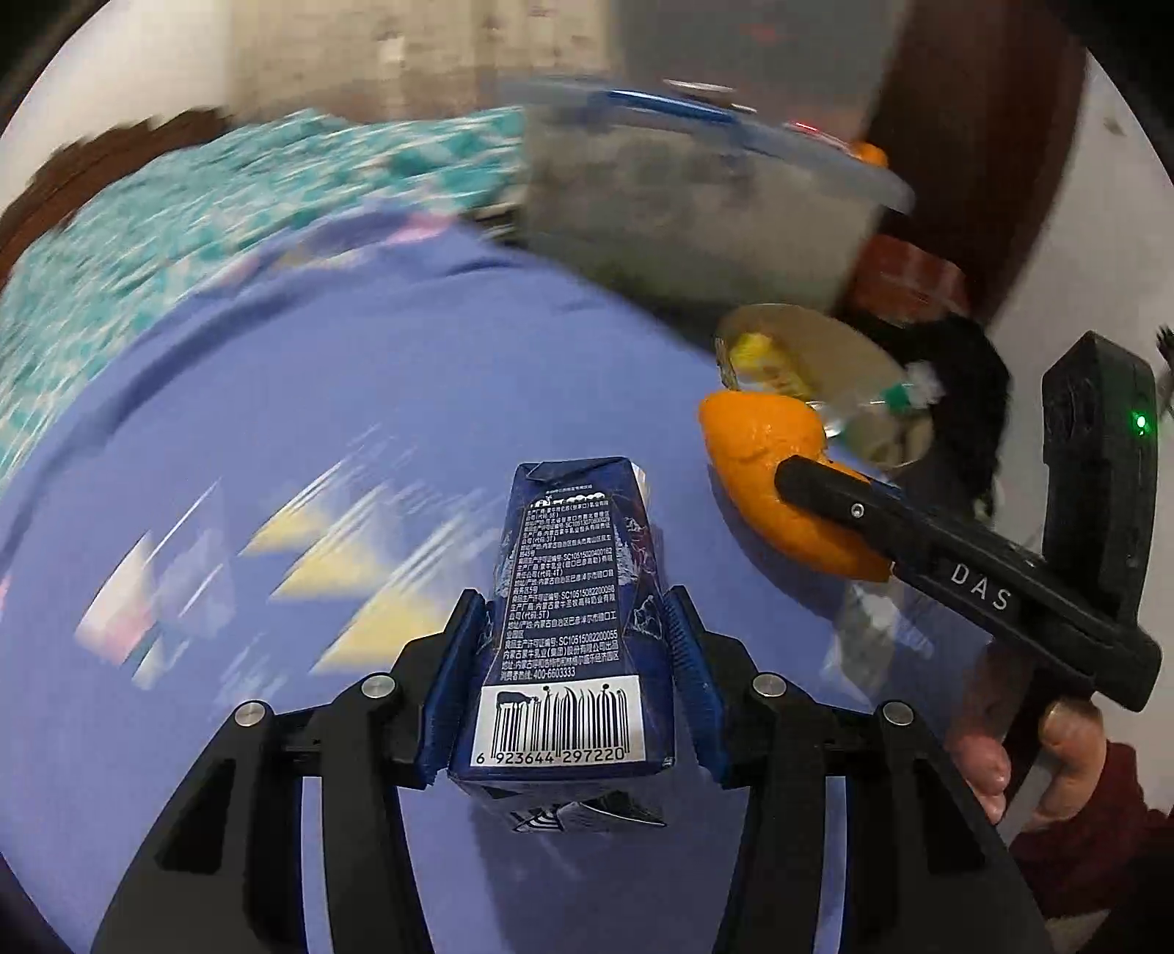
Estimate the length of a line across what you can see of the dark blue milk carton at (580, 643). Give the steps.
True size ≈ 4.1 cm
Edges: (479, 645), (665, 642)
Apparent size = √((665 − 479)² + (645 − 642)²) = 186 px
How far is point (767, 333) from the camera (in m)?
0.405
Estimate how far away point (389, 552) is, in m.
0.200
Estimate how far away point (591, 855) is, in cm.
12.9
